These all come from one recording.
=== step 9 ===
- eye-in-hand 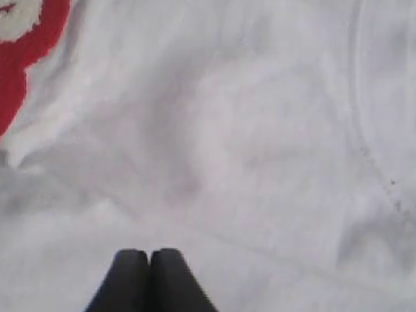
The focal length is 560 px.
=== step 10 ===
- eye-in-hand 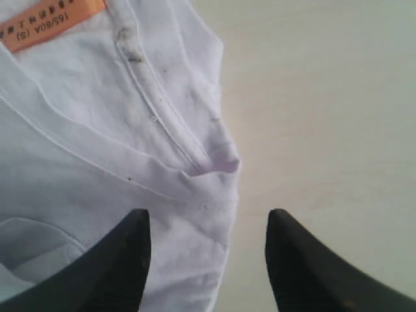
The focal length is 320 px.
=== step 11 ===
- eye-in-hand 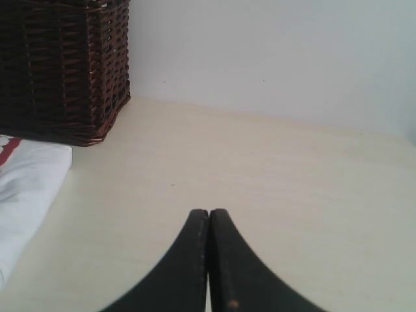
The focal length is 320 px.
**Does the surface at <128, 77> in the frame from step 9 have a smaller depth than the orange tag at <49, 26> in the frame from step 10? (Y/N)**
N.

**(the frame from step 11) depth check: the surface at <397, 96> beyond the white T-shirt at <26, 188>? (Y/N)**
Y.

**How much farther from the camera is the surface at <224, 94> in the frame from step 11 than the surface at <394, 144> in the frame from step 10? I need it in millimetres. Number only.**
528

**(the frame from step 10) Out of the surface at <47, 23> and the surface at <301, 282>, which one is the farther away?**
surface at <47, 23>

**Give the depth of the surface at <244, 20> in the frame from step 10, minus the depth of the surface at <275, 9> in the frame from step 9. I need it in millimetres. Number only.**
-96

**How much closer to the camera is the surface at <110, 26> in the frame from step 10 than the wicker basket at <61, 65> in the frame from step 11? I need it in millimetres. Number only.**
296

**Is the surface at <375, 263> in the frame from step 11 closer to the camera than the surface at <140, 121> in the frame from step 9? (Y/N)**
N.

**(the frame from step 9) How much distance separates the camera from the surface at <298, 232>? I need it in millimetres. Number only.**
226

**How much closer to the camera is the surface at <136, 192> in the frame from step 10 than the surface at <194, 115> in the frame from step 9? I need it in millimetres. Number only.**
61

